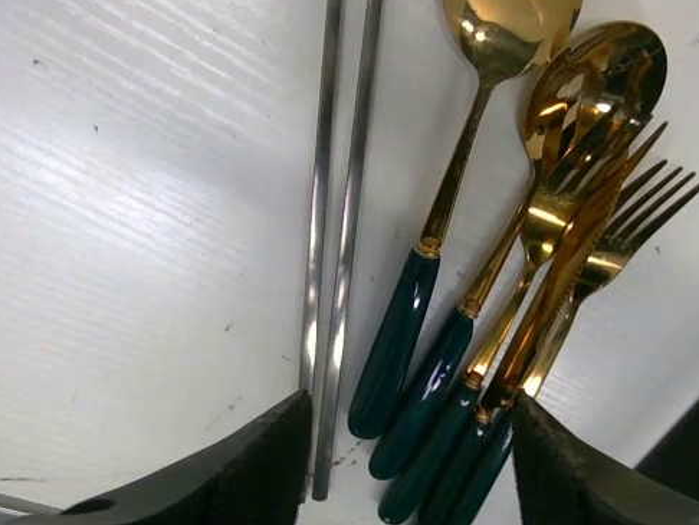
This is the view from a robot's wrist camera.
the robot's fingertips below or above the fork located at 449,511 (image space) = Above.
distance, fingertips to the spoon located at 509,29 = 10.5 centimeters.
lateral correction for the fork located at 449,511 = Right.
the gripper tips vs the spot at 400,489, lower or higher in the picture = Higher.
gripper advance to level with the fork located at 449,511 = 1.7 centimeters.
